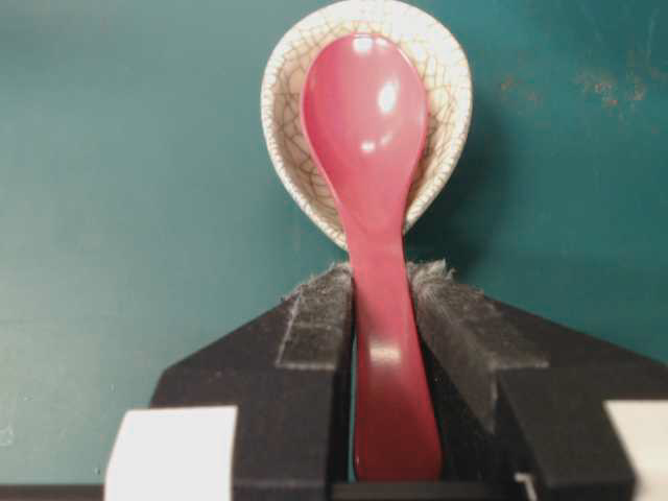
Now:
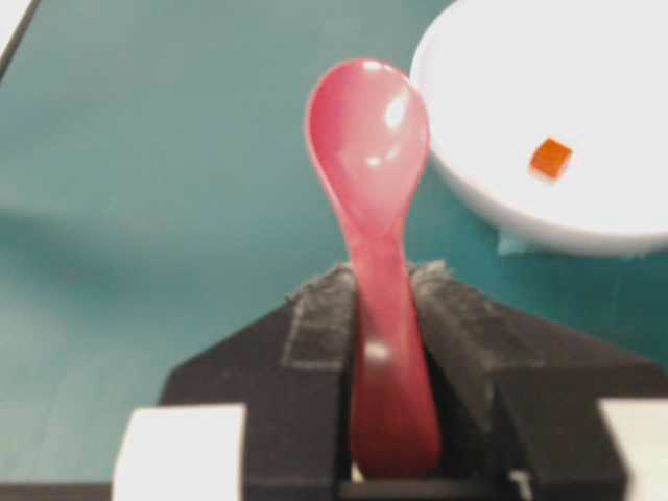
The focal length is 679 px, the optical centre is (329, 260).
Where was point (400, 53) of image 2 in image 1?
out of view
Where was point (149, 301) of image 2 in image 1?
[87, 53]
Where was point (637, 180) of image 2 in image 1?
out of view
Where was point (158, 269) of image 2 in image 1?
[97, 19]
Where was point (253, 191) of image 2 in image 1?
out of view
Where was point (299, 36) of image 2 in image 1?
out of view
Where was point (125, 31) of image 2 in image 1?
out of view
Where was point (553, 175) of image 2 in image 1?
out of view
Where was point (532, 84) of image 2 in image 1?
out of view
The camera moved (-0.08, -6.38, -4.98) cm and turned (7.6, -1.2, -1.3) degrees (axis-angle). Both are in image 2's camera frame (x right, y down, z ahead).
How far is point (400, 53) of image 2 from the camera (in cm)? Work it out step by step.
Same point in image 1: out of view, so can't triangulate
Depth ≈ 40.1 cm
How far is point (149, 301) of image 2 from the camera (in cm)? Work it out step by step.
Same point in image 1: (87, 53)
Lens distortion: small
Without the rotation = (87, 53) rotated by (-7.6, 1.2, 1.3) degrees = (114, 144)
Shift in y = 144 - 301 = -157 px
Pixels from centre = 144 - 260 = -116 px
Depth = (focal length · move down - pixels from centre · move ahead) / shift = (679 · (-6.38) - (-116) · (-4.98)) / (-157) = (-4332.02 - 577.68) / (-157) = -4909.7 / (-157) = 31.3 cm
